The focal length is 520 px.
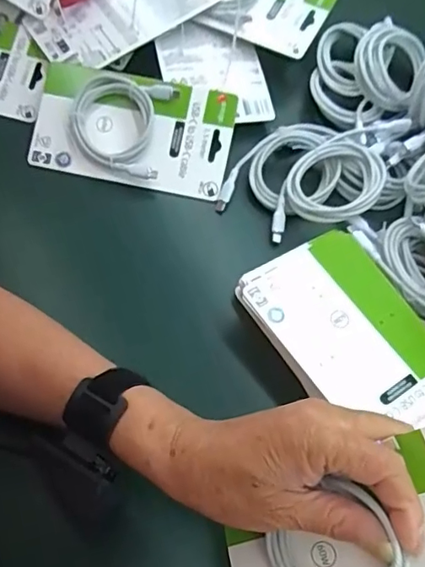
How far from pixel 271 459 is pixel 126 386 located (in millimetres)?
103

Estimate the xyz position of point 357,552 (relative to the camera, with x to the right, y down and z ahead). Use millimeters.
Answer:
(80, 147, 272)

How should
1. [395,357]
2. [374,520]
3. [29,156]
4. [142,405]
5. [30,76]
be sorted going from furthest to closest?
[30,76] → [29,156] → [395,357] → [142,405] → [374,520]

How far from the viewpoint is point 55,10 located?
21.56 inches

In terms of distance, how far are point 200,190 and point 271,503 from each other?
1.038 ft

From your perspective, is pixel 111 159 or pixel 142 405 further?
pixel 111 159

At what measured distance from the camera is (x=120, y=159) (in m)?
0.500

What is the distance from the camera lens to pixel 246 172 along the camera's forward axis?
51.1 cm

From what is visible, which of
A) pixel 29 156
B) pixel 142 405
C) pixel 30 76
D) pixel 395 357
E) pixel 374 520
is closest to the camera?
pixel 374 520

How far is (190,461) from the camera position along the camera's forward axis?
11.15 inches

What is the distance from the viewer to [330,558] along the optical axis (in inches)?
10.93

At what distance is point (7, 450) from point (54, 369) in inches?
5.15

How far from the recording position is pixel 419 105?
518mm

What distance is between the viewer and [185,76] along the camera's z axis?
54.6 cm

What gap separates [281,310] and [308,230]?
0.319ft

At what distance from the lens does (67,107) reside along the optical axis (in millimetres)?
516

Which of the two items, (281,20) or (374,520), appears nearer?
(374,520)

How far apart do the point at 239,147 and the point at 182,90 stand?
72mm

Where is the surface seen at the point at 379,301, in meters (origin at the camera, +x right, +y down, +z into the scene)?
(0.130, 0.019, 0.433)

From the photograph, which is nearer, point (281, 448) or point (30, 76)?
point (281, 448)

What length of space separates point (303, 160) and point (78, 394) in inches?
12.10

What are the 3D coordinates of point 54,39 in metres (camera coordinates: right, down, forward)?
(-0.156, -0.230, 0.551)

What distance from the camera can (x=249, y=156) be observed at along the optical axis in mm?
513
